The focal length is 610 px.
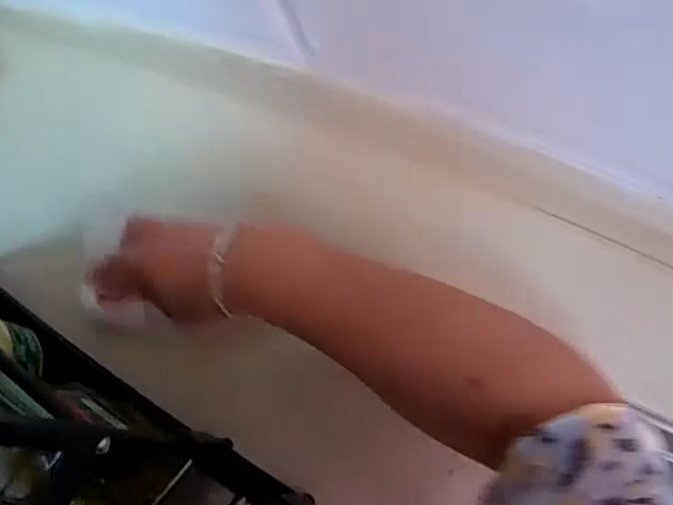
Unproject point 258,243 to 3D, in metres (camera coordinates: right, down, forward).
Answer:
(-0.045, -0.005, 0.353)

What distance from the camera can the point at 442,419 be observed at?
307 mm

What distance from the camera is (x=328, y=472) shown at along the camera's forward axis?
1.286ft

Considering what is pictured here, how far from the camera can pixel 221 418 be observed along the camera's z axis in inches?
16.00

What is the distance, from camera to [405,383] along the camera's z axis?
0.31 m

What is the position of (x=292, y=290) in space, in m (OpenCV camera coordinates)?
(-0.024, 0.021, 0.333)

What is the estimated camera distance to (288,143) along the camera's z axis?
0.42 metres

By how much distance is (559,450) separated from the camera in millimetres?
248

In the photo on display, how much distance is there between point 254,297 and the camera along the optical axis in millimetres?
350

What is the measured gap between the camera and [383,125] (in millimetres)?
388

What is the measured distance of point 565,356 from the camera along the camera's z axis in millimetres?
290

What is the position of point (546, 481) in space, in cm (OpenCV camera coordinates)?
(9.5, 9.8, 24.3)
